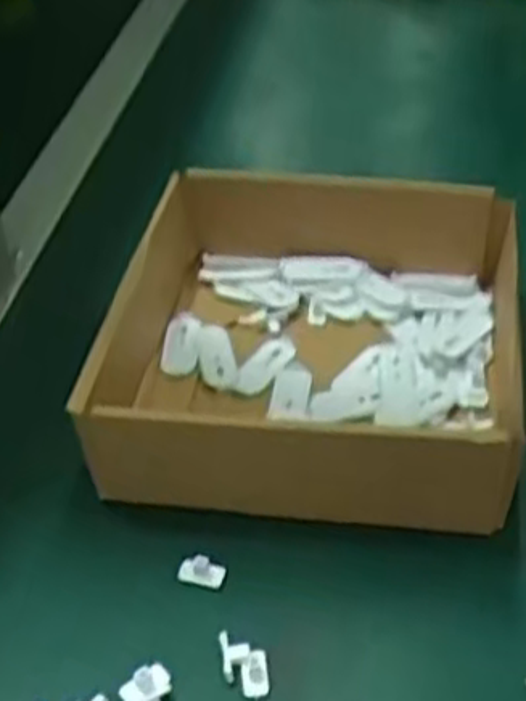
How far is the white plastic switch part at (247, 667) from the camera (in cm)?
41.2
